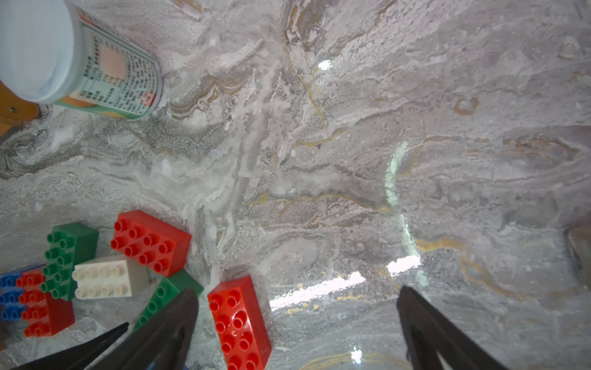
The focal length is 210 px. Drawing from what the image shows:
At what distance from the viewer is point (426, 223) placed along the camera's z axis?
0.150m

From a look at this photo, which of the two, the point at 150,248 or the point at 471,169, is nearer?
the point at 471,169

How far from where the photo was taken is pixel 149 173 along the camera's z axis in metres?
0.200

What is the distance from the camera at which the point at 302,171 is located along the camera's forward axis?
16.8 centimetres

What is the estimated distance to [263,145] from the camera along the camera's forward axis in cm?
17.4

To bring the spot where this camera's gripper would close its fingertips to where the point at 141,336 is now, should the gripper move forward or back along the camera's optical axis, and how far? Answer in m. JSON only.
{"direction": "back", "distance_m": 0.029}

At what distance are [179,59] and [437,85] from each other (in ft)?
0.700

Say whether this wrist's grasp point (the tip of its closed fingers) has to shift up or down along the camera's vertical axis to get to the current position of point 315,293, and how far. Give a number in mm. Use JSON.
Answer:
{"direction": "down", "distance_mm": 35}

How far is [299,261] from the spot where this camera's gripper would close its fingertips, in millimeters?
78

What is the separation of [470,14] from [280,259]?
0.215 metres

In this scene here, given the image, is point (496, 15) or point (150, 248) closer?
point (496, 15)

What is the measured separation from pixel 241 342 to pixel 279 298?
41 mm

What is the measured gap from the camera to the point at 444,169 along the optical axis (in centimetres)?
14.7

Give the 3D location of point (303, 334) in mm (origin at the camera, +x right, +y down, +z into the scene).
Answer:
(6, 119, 174)

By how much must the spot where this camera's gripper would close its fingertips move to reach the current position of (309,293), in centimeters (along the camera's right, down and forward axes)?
(1.1, 3.5, 7.6)

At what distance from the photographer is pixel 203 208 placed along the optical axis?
0.621ft

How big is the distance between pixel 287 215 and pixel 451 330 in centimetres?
12.1

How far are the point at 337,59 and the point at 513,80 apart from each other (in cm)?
11.6

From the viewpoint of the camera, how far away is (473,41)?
0.140 m

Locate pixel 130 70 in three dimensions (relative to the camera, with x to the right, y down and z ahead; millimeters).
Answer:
(-128, -80, 161)

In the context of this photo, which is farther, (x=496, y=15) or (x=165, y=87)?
(x=165, y=87)

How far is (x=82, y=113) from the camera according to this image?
0.215m

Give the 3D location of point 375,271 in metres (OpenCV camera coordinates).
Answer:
(0.061, 0.065, 0.159)

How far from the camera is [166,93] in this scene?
19.2 centimetres

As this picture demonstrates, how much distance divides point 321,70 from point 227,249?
0.530 ft
